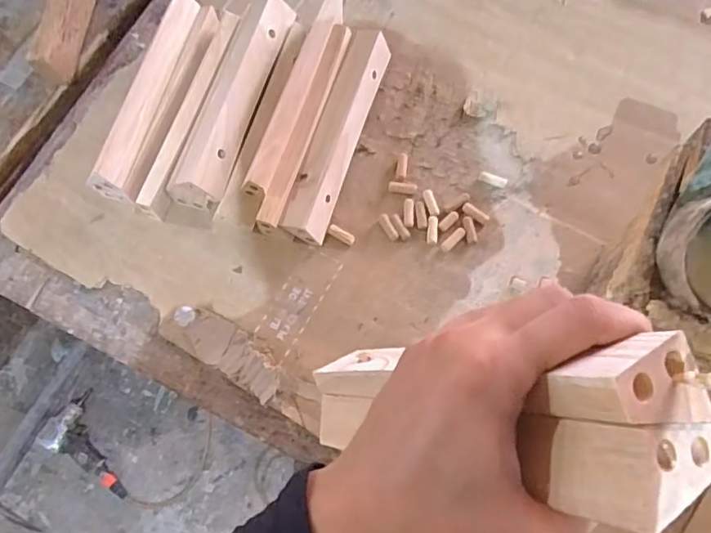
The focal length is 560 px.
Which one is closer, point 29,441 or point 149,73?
point 149,73

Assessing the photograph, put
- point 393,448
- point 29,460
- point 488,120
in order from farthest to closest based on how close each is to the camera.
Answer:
point 29,460
point 488,120
point 393,448

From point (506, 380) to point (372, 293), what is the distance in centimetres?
37.0

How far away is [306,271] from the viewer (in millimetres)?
581

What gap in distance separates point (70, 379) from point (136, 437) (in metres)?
0.206

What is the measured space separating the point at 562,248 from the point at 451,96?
0.213 meters

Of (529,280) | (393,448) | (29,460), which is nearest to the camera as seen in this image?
(393,448)

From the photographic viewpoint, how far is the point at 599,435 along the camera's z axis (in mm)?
196

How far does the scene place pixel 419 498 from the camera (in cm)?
20.5

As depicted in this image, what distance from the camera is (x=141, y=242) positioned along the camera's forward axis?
0.597 meters

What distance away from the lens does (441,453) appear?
0.669 ft

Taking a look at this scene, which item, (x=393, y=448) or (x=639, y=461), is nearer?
(x=639, y=461)

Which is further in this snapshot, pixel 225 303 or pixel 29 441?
pixel 29 441

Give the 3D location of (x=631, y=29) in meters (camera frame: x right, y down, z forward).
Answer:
(0.321, -0.276, 0.654)

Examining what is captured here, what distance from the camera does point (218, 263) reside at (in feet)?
1.924

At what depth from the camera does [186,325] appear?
56.3 centimetres

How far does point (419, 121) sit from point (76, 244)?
397mm

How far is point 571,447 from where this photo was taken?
0.206 meters

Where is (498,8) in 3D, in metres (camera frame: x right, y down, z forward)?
(0.175, -0.314, 0.684)

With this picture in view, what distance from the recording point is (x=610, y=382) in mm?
180

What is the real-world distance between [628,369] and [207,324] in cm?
45.2

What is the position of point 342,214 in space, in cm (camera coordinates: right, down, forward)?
(-1.4, -5.5, 59.8)

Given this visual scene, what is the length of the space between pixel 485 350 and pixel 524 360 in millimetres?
14
